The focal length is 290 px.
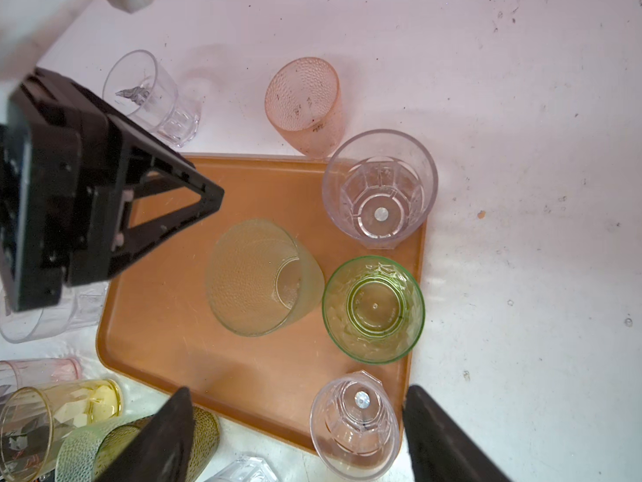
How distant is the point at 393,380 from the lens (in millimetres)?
281

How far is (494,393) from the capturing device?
26.4 centimetres

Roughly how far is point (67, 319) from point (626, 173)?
0.58 metres

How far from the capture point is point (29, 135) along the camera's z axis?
79 mm

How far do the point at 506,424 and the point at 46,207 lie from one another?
33.2 centimetres

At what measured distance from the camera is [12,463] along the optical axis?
0.27m

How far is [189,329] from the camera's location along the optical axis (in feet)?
1.11

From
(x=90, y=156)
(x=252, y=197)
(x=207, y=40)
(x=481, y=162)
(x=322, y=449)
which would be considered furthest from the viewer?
(x=207, y=40)

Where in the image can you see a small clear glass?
(354, 424)

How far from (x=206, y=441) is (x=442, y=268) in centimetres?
28.0

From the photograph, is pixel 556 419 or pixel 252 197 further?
pixel 252 197

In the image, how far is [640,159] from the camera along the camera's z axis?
0.27m

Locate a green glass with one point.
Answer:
(373, 309)

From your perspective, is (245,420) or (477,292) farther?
(245,420)

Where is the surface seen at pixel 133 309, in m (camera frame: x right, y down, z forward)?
(-0.246, 0.083, 0.365)

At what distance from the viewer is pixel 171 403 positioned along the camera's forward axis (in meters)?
0.08

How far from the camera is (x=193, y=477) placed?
0.26 m

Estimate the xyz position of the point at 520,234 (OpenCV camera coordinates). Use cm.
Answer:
(17.6, -0.6, 28.0)

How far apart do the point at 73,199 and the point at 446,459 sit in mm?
144
